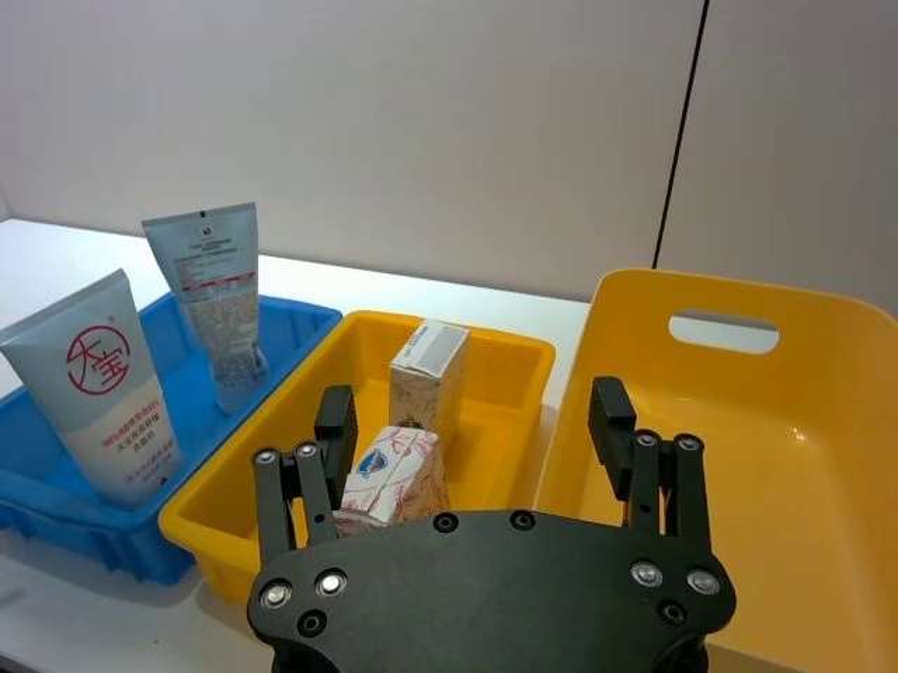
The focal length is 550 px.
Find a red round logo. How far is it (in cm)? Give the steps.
Position in the image: (98, 351)
Opposite edges: (98, 325), (98, 394)
Size in pixels = 394 - 325 = 69 px
Physical size ~ 3.8 cm
Distance = focal length * physical size / size in pixels = 550 * 3.8 / 69 = 30.3 cm
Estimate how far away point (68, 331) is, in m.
0.273
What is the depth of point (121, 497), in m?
0.332
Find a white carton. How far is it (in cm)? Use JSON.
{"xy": [428, 365], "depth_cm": 33.0}
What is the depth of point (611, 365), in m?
0.474
